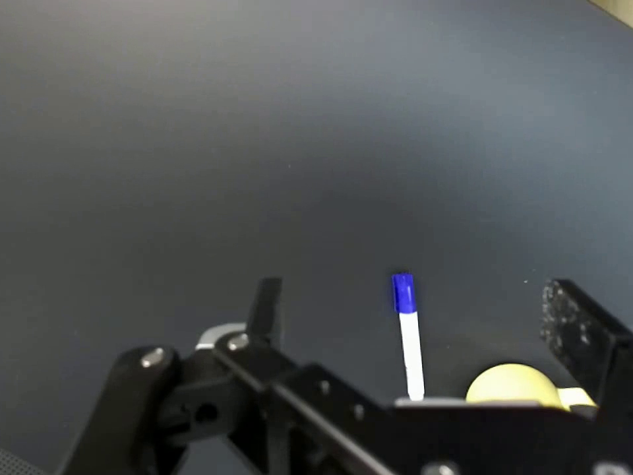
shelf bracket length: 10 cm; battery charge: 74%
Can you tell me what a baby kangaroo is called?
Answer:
A joey
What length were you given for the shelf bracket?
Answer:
10 cm
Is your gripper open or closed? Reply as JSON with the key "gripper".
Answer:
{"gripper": "open"}
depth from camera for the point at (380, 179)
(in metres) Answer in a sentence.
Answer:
From the lens, the point at (380, 179) is about 0.430 m away.
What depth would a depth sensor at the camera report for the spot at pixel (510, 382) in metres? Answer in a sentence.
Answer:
The distance between the lens and the spot at pixel (510, 382) is 0.427 m.
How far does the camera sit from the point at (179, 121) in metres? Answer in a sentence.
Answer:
The point at (179, 121) sits 0.438 m from the camera.
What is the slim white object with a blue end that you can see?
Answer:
It is a marker with a blue cap.
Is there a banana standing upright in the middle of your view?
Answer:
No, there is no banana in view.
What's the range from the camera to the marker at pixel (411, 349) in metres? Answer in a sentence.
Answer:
From the viewpoint of this photo, the marker at pixel (411, 349) is 0.458 m away.
